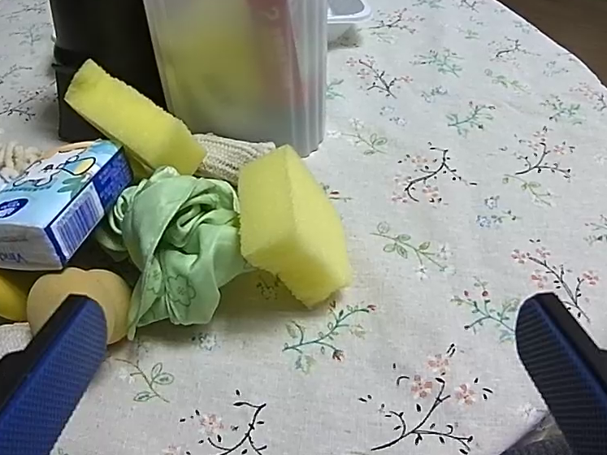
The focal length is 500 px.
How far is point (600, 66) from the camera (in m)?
1.39
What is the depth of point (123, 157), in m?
0.23
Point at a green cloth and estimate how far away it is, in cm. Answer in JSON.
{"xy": [179, 224], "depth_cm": 20.1}
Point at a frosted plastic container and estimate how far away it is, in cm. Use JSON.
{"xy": [233, 1], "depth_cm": 25.2}
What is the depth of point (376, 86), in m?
0.38
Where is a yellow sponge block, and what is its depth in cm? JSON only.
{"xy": [292, 231], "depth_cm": 19.1}
